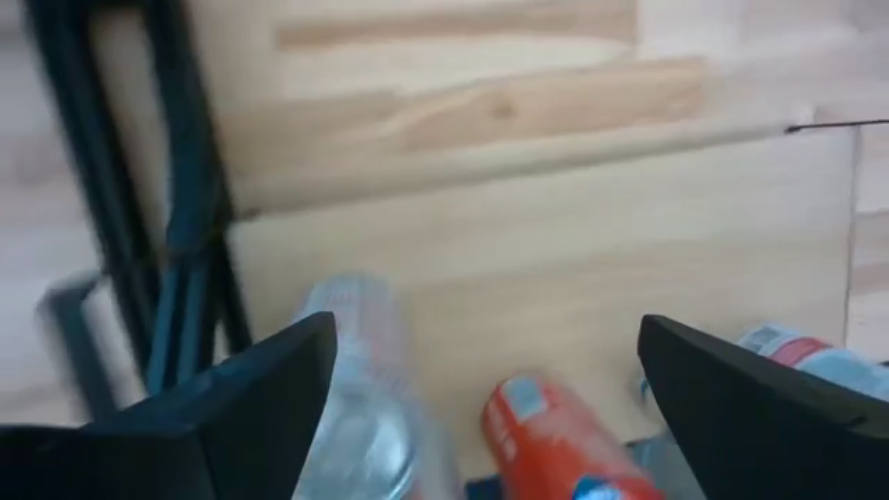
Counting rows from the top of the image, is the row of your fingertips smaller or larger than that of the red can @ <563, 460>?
smaller
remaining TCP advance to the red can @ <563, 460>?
6.1 cm
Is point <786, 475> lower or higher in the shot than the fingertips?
lower
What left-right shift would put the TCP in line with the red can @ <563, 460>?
4.1 cm right
